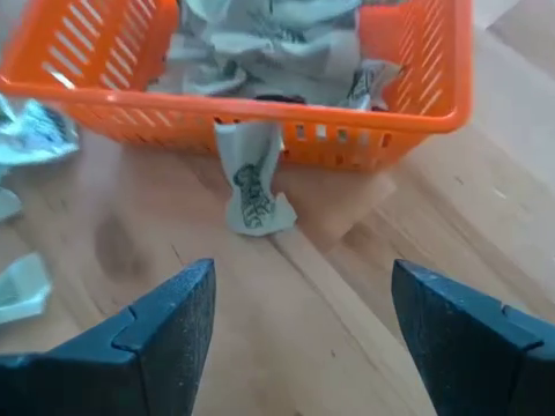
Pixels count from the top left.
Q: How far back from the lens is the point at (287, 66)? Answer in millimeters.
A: 152 millimeters from the camera.
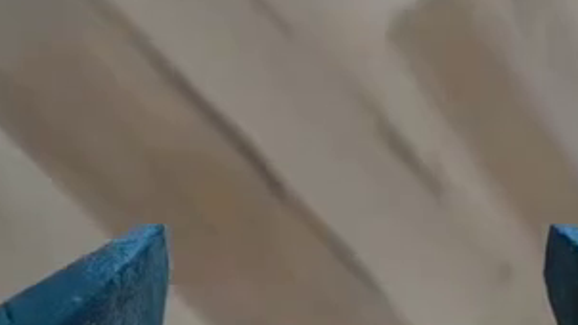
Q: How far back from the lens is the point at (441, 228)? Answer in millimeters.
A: 212 millimeters from the camera.
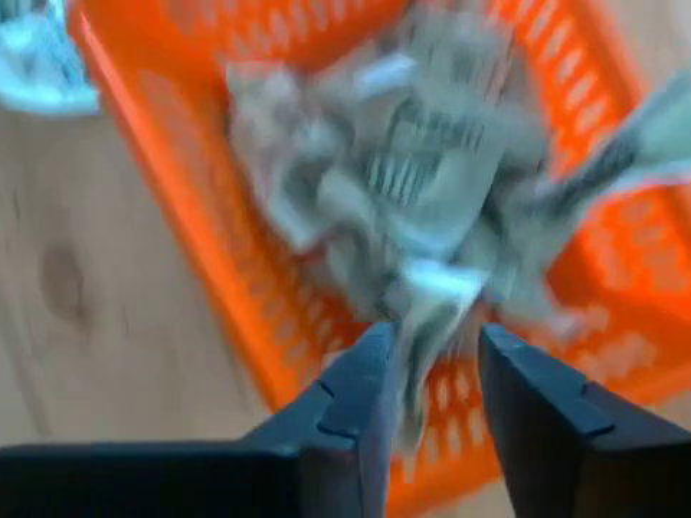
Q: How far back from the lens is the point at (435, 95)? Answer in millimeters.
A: 137 millimeters from the camera.
